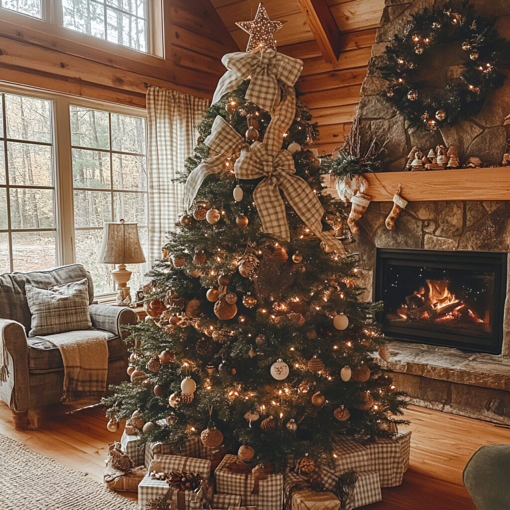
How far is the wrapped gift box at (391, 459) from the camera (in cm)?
227.7
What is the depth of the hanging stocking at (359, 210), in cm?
372.7
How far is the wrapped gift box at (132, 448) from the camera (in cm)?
235.0
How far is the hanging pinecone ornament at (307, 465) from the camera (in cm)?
210.5
